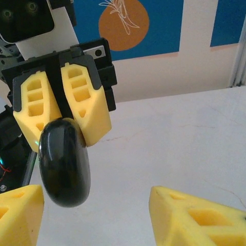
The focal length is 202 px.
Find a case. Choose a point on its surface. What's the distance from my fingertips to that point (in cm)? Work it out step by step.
Where the fingertips would meet: pixel (96, 194), depth ≈ 9.4 cm
Case: pixel (64, 161), depth ≈ 9.5 cm
Forward = object depth − fingertip depth = 9.5 − 9.4 = 0.1 cm
Right of the fingertips ≈ -1.5 cm
Down from the fingertips ≈ -1.5 cm
Distance = √(forward² + right² + down²) = √(0.1² + (-1.5)² + (-1.5)²) = 2.1 cm
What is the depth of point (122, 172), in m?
0.45
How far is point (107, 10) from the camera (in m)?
0.61
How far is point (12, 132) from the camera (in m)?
0.43
